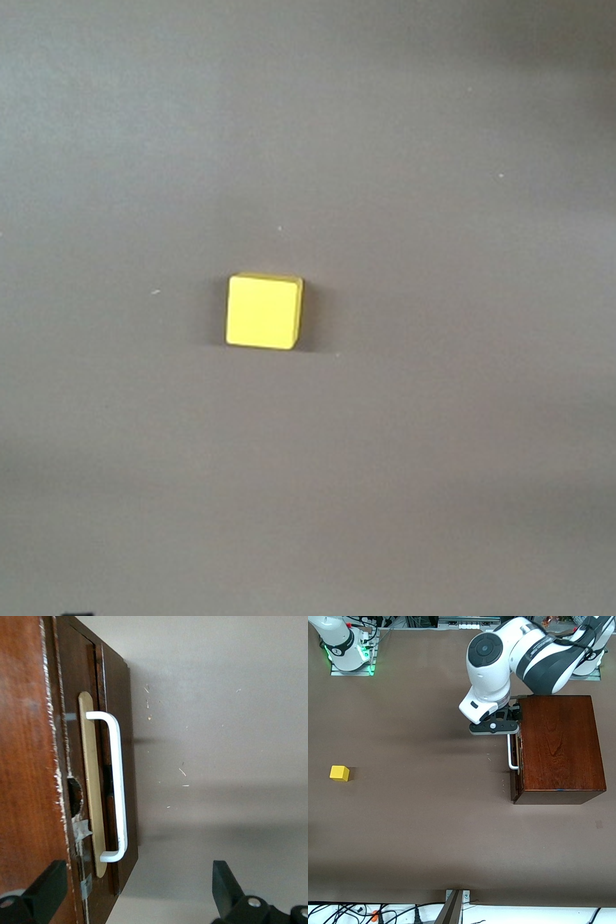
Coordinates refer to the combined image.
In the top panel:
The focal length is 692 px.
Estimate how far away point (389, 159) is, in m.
0.523
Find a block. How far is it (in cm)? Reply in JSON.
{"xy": [262, 310], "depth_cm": 50.2}
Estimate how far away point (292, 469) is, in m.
0.585
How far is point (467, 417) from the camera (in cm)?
57.0
